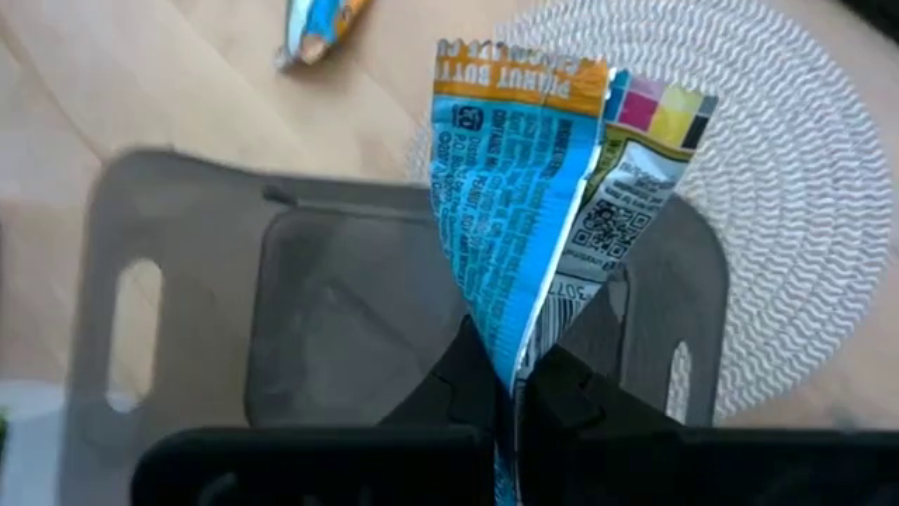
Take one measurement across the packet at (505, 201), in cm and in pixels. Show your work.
Actual size ≈ 5.3 cm
Edges: (487, 348), (524, 48)
Apparent size = sqrt((524 - 487)^2 + (348 - 48)^2) = 302 px
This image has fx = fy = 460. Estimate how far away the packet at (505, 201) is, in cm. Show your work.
Depth = focal length * actual size / apparent size = 460 * 5.3 / 302 = 8.1 cm
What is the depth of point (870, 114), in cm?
18.3
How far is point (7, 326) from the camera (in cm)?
26.1
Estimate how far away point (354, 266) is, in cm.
22.2
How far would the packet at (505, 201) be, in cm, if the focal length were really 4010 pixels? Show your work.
Depth = focal length * actual size / apparent size = 4010 * 5.3 / 302 = 70.4 cm
